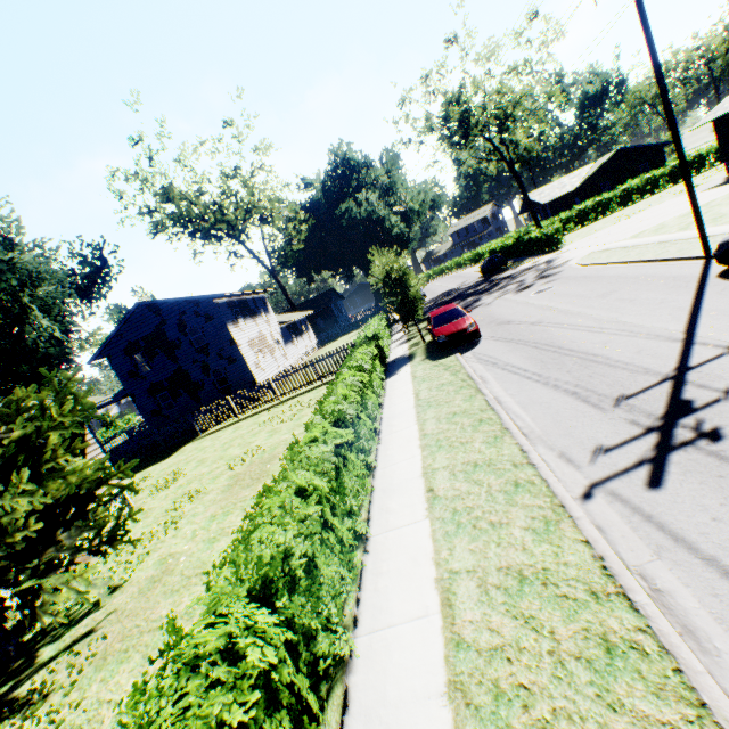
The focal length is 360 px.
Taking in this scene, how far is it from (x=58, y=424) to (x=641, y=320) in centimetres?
1509

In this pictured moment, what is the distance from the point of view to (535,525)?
16.2ft

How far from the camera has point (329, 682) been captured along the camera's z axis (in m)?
4.19

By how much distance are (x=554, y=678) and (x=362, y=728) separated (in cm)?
190

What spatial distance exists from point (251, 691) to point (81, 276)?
39069 millimetres

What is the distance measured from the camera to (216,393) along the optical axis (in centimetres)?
2822

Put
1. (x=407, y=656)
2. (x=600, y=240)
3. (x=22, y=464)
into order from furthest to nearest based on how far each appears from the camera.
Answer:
1. (x=600, y=240)
2. (x=22, y=464)
3. (x=407, y=656)

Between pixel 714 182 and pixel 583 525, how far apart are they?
38.1 metres

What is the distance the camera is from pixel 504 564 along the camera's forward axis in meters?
4.59

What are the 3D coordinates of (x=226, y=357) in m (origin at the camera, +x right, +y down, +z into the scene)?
(-10.42, -0.56, 27.45)

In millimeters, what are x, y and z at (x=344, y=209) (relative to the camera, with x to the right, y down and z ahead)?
(-3078, -24007, 56281)

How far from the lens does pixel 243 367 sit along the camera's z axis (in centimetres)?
2752

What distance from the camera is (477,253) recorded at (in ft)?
210

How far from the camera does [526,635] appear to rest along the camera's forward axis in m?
3.70

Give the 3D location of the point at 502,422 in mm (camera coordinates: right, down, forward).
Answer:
(3024, 1257, 7965)

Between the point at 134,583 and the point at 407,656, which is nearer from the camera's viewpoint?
the point at 407,656

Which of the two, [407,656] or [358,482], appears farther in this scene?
[358,482]

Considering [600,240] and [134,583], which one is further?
[600,240]

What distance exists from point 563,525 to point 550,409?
355cm

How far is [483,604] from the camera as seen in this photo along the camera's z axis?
4.21 metres

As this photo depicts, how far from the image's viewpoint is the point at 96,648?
6.97 meters

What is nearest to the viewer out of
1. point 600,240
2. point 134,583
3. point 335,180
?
point 134,583

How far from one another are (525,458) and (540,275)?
21.3 meters
